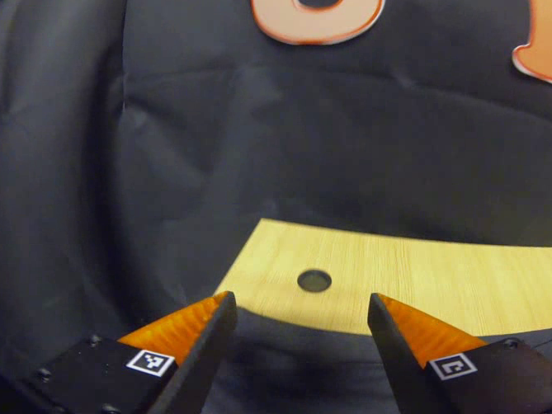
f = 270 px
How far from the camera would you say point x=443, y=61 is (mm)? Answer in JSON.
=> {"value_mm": 262}
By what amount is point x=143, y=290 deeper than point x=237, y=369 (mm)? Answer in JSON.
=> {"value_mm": 356}
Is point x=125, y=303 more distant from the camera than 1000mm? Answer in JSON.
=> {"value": false}
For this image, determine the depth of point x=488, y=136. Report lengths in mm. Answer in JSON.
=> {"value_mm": 304}
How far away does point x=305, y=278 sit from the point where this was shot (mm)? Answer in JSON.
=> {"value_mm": 416}
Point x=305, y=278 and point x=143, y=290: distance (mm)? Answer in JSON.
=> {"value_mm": 486}
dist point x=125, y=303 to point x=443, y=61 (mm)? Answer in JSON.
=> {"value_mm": 878}
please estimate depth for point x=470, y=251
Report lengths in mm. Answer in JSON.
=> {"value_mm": 424}
